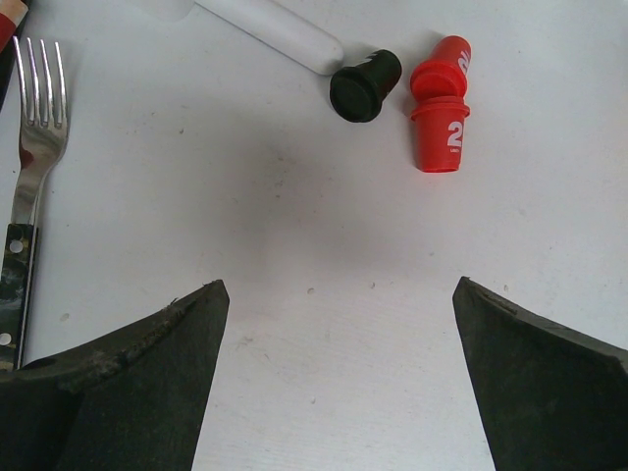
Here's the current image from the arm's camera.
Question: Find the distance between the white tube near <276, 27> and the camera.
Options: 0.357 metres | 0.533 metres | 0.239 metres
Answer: 0.239 metres

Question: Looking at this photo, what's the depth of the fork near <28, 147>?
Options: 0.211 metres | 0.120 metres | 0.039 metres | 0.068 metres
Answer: 0.211 metres

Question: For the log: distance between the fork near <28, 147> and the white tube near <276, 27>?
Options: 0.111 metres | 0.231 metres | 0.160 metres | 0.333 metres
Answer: 0.160 metres

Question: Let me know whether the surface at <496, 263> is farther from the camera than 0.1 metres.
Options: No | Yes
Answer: Yes

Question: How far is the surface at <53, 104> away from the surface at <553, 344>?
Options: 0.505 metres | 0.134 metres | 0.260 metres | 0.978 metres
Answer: 0.260 metres

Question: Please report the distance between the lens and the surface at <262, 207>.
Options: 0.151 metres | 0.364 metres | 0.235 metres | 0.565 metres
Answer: 0.235 metres

